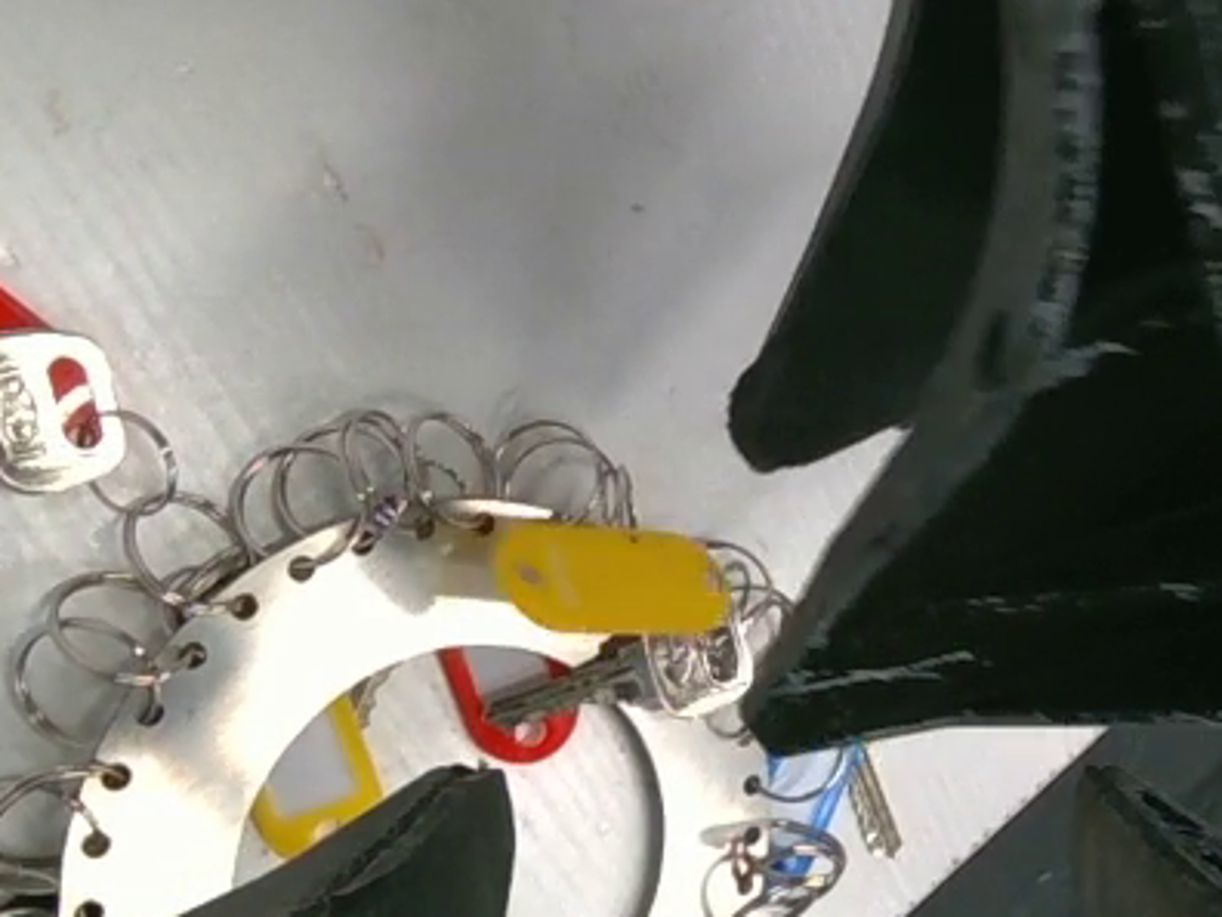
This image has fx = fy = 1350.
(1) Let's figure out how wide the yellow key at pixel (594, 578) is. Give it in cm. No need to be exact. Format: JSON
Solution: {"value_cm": 2}
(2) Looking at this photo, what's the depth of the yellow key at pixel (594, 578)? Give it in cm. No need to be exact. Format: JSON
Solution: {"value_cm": 24}
